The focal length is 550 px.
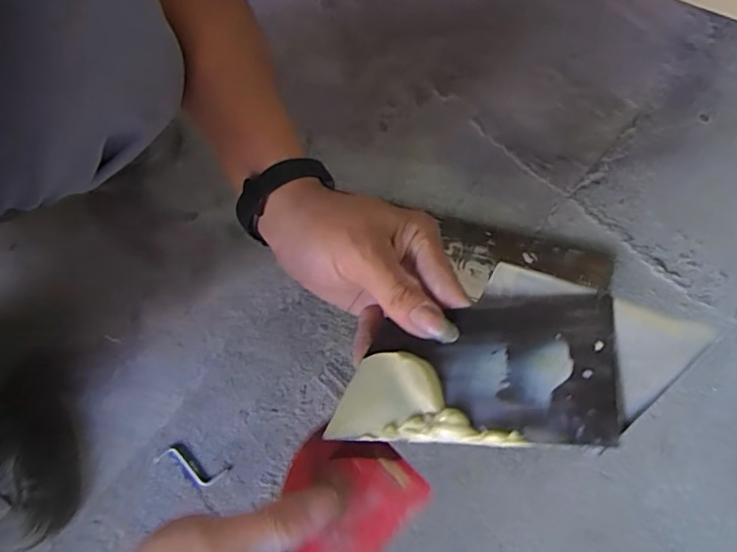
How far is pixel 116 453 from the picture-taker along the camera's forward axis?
575mm

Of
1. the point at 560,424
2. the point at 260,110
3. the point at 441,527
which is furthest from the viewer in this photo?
the point at 441,527

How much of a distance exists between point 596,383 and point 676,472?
385 millimetres

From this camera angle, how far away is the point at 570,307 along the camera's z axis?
0.270 m

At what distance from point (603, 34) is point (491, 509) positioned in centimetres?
60.9

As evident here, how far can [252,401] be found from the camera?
585mm

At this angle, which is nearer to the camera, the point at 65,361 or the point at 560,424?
the point at 560,424

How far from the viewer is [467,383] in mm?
272

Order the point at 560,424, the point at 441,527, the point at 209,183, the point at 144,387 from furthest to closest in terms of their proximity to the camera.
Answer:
the point at 209,183 → the point at 144,387 → the point at 441,527 → the point at 560,424

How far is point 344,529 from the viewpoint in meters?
0.248

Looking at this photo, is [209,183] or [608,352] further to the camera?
[209,183]

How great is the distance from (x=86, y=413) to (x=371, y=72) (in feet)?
1.733

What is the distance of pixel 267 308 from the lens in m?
0.615

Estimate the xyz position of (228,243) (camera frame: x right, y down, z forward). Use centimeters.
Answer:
(-16.2, -3.8, 63.3)

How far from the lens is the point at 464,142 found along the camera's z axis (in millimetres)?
679

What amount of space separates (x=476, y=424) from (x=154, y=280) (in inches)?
19.10

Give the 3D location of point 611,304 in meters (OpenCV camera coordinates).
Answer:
(0.115, 0.014, 0.259)

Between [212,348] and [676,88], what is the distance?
0.653 meters

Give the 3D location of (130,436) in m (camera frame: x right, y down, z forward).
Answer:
(-0.252, 0.170, 0.580)

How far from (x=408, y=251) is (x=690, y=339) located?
0.149 m

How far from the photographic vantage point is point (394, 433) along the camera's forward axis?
275 millimetres

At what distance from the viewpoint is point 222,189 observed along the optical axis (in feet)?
2.151
